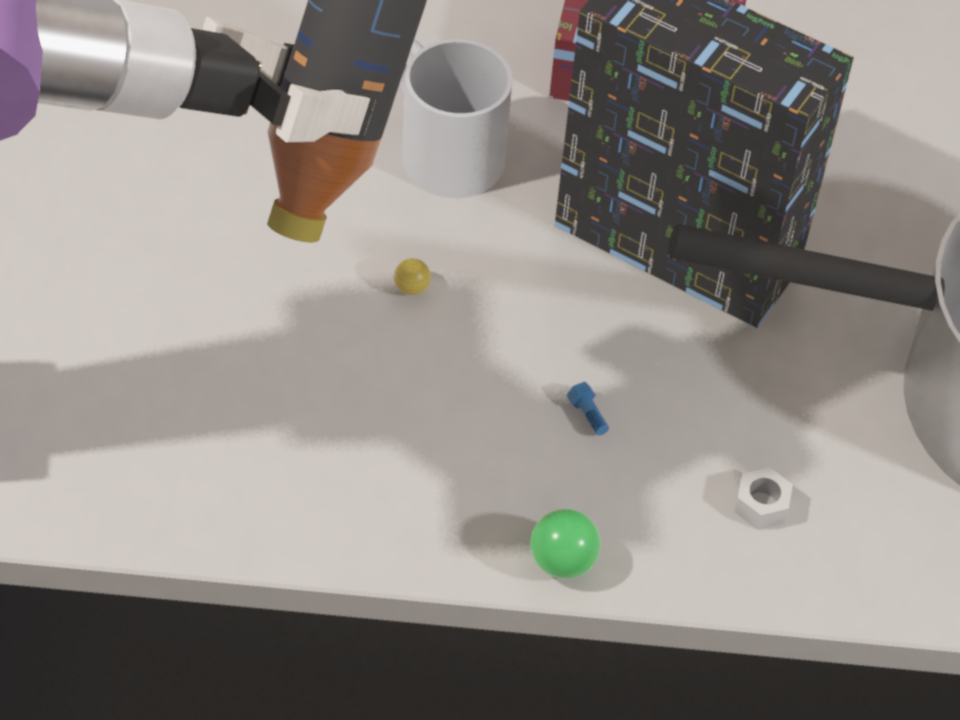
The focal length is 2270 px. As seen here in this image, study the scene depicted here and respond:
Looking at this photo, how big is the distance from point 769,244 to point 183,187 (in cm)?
42.6

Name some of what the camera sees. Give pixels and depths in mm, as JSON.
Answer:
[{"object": "box", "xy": [696, 137], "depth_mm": 1424}, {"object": "bottle", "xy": [337, 62], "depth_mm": 1169}]

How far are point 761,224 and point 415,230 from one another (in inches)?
9.85

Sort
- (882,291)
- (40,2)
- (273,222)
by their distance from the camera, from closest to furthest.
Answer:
(40,2)
(273,222)
(882,291)

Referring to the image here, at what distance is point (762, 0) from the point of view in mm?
1712

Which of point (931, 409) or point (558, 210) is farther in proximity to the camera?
point (558, 210)

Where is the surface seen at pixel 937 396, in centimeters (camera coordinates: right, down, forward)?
(28.8, 2.3, 142.8)

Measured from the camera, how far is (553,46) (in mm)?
1672

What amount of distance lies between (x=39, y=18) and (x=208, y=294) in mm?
462

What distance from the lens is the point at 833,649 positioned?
1.39 meters

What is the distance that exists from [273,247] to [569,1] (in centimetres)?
28.0

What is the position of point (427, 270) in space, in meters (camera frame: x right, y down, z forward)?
(-0.035, -0.060, 1.512)

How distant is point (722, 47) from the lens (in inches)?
54.67

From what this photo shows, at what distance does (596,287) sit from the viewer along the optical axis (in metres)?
1.54

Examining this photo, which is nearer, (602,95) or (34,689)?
(602,95)

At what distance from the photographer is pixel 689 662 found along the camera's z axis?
224.7cm

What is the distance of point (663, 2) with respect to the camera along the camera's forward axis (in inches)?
55.50

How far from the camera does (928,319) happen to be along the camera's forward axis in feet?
4.67
